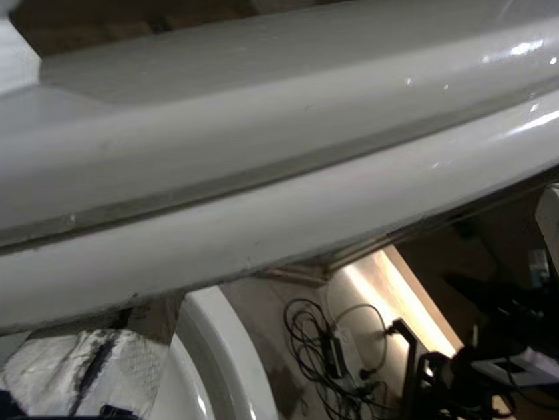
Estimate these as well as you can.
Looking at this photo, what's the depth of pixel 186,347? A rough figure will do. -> ~45 cm.
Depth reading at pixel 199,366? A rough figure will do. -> ~45 cm.
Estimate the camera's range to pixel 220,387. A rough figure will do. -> ~44 cm.
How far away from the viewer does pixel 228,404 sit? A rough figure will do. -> ~43 cm.
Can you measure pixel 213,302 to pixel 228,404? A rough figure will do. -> ~10 cm.
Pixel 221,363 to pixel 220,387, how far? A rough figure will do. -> ~2 cm.
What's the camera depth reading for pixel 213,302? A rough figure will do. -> ~47 cm.
